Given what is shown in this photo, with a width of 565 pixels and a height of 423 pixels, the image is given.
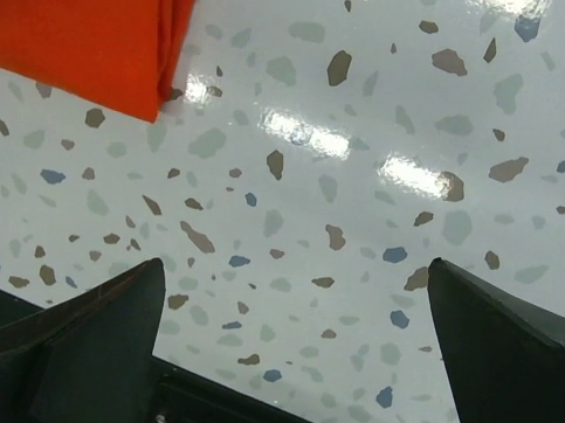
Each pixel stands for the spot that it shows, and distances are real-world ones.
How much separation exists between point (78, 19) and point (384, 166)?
203 mm

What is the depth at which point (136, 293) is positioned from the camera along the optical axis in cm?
12.3

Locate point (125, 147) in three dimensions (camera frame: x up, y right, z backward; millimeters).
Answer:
(43, -106, -315)

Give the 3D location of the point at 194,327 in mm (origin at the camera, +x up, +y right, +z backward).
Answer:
(-91, -69, -364)

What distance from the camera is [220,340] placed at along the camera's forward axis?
1.195ft

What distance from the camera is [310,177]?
0.970 ft

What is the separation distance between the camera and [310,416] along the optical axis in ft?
1.233

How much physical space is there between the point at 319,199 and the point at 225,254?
0.270ft

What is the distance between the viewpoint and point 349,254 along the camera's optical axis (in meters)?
0.311

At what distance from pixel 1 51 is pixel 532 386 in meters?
0.335

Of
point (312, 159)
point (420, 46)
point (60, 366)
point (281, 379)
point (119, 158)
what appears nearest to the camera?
point (60, 366)

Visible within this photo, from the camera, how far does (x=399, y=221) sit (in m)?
0.294

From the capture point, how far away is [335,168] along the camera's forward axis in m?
0.290

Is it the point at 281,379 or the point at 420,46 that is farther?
the point at 281,379

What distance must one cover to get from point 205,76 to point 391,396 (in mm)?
270

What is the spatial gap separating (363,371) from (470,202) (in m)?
0.154

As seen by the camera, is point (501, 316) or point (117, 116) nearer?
point (501, 316)

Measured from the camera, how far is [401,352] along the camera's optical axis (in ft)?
1.091

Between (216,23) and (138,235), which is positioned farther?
(138,235)

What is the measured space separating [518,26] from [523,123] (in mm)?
53

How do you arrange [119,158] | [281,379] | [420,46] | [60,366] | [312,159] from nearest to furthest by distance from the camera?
[60,366] < [420,46] < [312,159] < [119,158] < [281,379]

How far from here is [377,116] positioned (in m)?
0.271

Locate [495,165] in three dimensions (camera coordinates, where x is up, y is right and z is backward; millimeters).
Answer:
(27, 126, -267)
